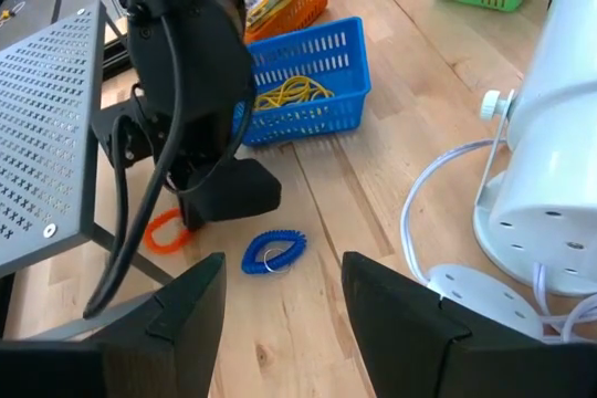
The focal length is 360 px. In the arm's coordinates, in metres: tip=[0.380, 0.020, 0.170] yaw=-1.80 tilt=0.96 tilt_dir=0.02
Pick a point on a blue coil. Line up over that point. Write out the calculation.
Blue coil: pixel (252, 266)
Going straight down, the gripper lands at: (357, 360)
Error right in the picture ≈ -0.076 m
Error up in the picture ≈ 0.079 m
Picture right, in the arm's axes = (cos(yaw), sin(yaw)) = (cos(-1.80), sin(-1.80)) = (-0.227, -0.974)
Picture up, in the arm's axes = (-sin(yaw), cos(yaw)) = (0.974, -0.227)
Move = error right × picture right + error up × picture up = -0.076 × (-0.227, -0.974) + 0.079 × (0.974, -0.227) = (0.094, 0.056) m
Goal = tip + move = (0.380, 0.020) + (0.094, 0.056) = (0.474, 0.076) m
Length of the move = √(0.094² + 0.056²) = 0.109 m
Lined up before the move (within 0.02 m)? 0.109 ≥ 0.02, so no
